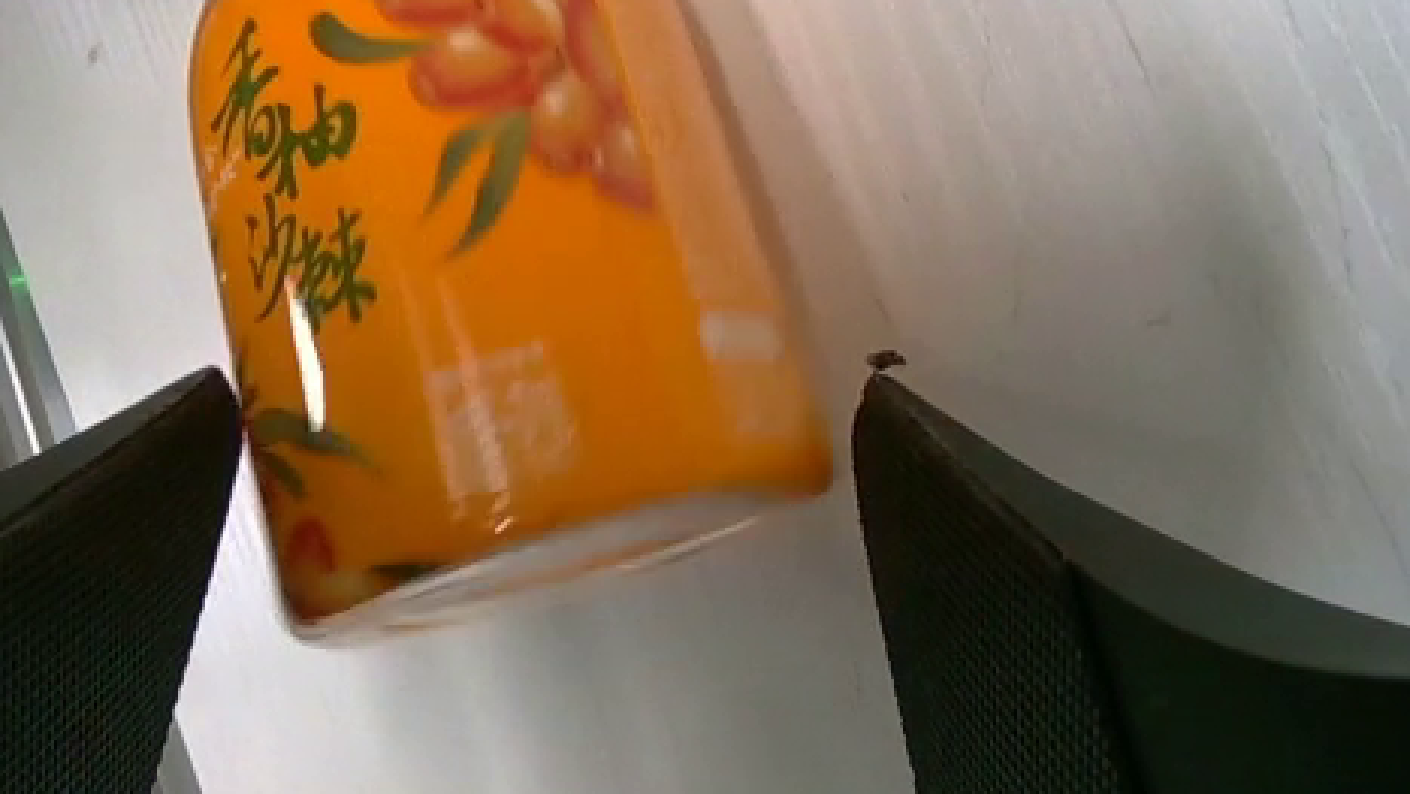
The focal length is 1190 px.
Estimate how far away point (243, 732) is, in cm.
23.6
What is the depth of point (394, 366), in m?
0.12
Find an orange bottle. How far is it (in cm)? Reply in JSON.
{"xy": [520, 357], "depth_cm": 11.6}
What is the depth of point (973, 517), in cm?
10.4
